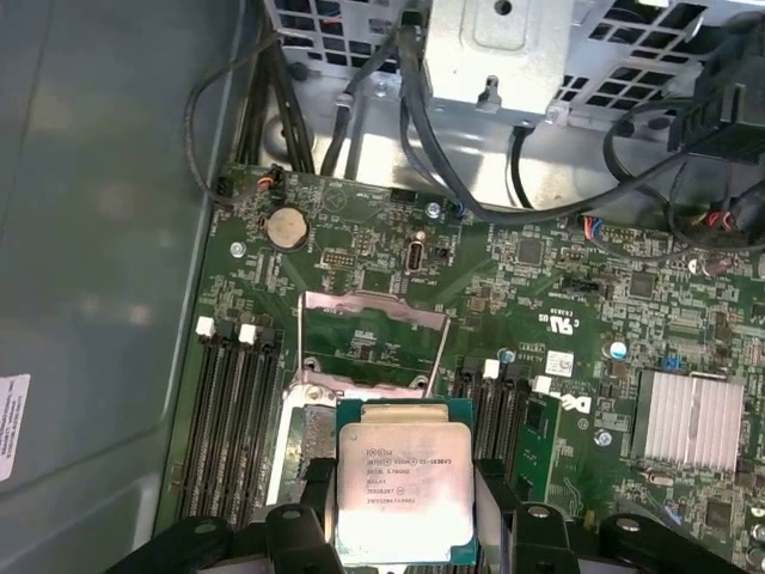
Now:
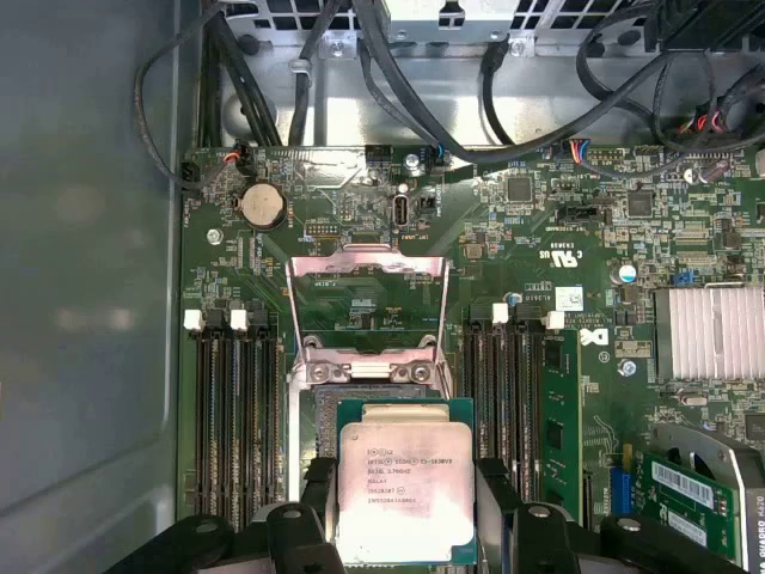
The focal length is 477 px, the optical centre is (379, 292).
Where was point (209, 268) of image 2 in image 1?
[228, 278]
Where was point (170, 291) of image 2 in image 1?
[188, 293]
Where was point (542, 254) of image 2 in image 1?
[541, 317]
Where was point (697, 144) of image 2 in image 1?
[705, 239]
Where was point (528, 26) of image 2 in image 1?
[565, 99]
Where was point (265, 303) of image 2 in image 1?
[274, 319]
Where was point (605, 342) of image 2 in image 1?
[586, 410]
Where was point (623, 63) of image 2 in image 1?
[649, 147]
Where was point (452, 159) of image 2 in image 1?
[471, 215]
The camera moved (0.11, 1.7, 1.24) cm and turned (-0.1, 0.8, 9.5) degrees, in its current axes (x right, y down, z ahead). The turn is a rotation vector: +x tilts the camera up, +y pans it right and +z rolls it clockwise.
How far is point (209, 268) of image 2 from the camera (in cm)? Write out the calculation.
Same point in image 1: (228, 278)
Lens distortion: small
Corrected for the turn = (228, 278) rotated by (0.1, -0.8, -9.5) degrees = (220, 303)
Disparity in y = 303 − 268 = 35 px
Pixels from centre = 303 − 292 = 11 px
Depth = (focal length × move down − pixels from centre × move ahead) / disparity = (477 × 1.7 − 11 × 1.24) / 35 = (810.9 − 13.64) / 35 = 797.26 / 35 = 22.8 cm
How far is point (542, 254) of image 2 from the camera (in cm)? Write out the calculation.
Same point in image 1: (541, 317)
Lens distortion: small
Corrected for the turn = (541, 317) rotated by (0.1, -0.8, -9.5) degrees = (535, 290)
Disparity in y = 290 − 254 = 36 px
Pixels from centre = 290 − 292 = -2 px
Depth = (focal length × move down − pixels from centre × move ahead) / disparity = (477 × 1.7 − (-2) × 1.24) / 36 = (810.9 − (-2.48)) / 36 = 813.38 / 36 = 22.6 cm
